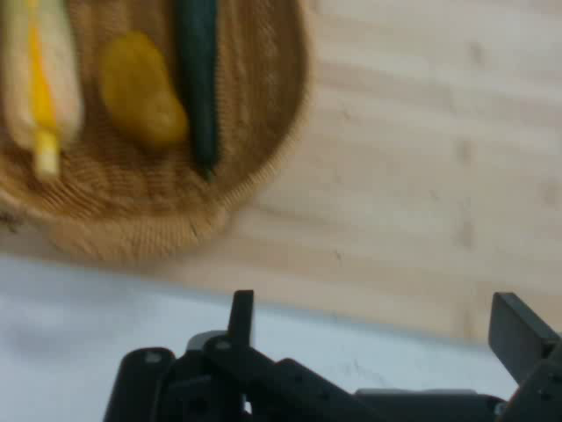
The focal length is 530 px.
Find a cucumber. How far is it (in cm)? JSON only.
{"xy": [196, 15], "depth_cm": 36.1}
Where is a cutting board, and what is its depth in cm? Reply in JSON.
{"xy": [414, 206], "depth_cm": 43.0}
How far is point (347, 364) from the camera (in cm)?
38.7
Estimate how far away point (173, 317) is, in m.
0.387
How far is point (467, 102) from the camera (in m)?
0.465
